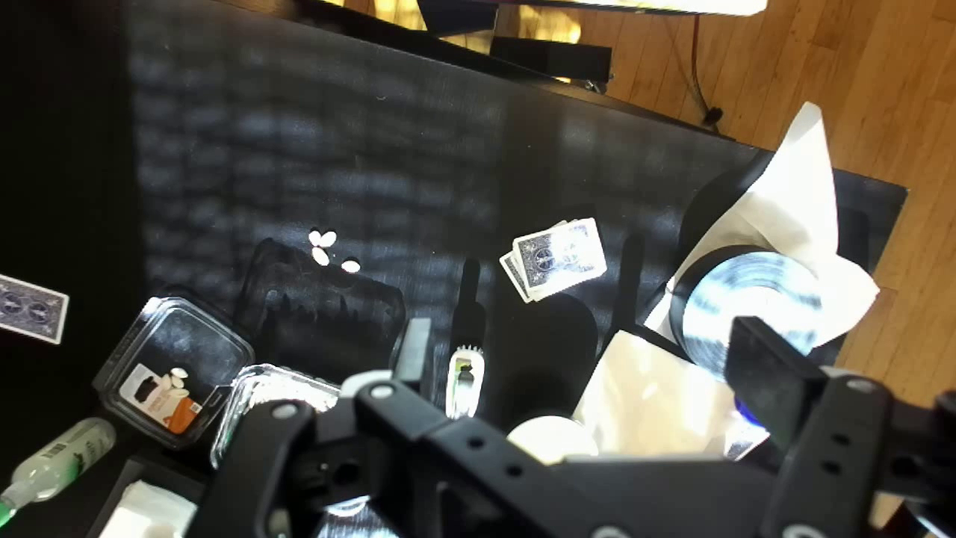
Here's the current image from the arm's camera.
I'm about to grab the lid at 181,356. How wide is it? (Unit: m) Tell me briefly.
The breadth of the lid at 181,356 is about 0.138 m.
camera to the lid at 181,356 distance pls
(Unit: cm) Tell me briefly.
Along the camera's viewing axis, the lid at 181,356 is 65.0 cm out.
